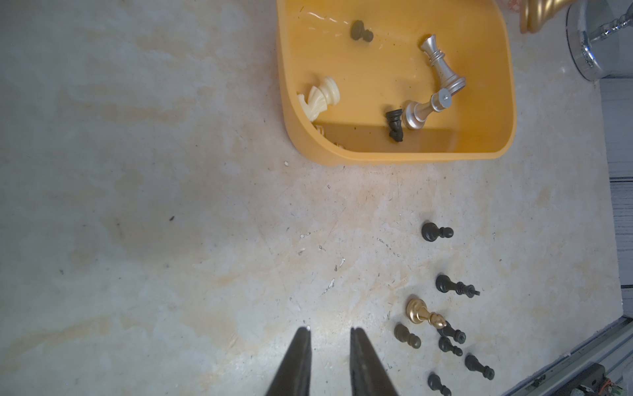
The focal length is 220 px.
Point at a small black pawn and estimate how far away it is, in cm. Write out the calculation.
Pixel: (432, 233)
Opposite edges: (422, 233), (449, 227)
Apparent span = √((449 - 422)² + (233 - 227)²) = 28 px
Real span ≈ 2.9 cm
Depth = focal length · real span / apparent span = 220 · 2.9 / 28 = 22.8 cm
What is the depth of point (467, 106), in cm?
26.9
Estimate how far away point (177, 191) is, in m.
0.169
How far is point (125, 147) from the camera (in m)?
0.159
